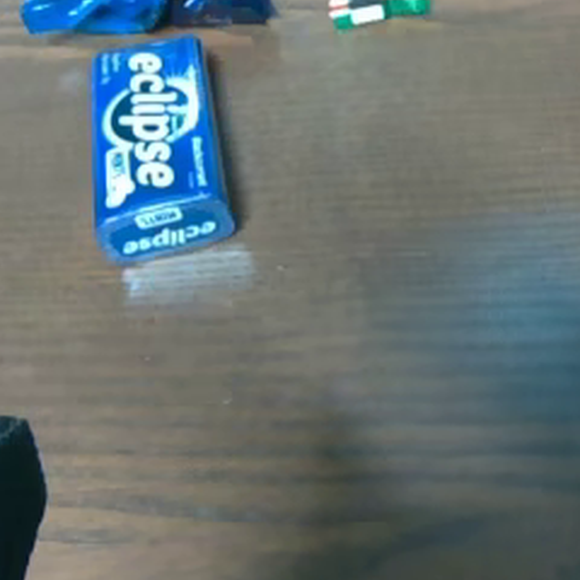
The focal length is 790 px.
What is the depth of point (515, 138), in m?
0.270
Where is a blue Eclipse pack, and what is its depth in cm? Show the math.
Position in the image: (163, 204)
Endpoints: (96, 159), (215, 139)
Size in pixels = sqrt((215 - 96)^2 + (159 - 139)^2) = 121 px
Actual size ≈ 3.7 cm
Depth = focal length * actual size / size in pixels = 790 * 3.7 / 121 = 24.2 cm
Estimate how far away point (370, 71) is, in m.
0.293
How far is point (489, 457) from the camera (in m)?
0.206
